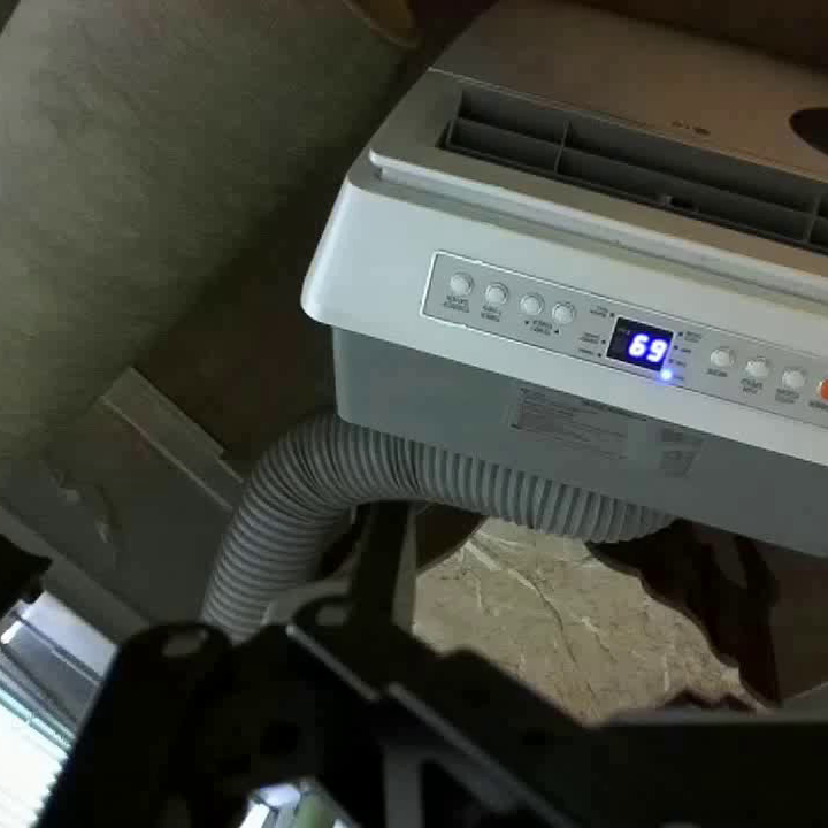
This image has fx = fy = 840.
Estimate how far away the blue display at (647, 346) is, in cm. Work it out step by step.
Physical span ≈ 4.0 cm
Edge pixels: (612, 336), (668, 352)
Span in the image = √((668 − 612)² + (352 − 336)²) = 58 px
Depth = focal length × physical span ÷ span in the image = 840 × 4.0 ÷ 58 = 57.9 cm
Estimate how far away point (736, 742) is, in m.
0.093
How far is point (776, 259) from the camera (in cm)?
56.1
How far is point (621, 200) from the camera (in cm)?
57.7
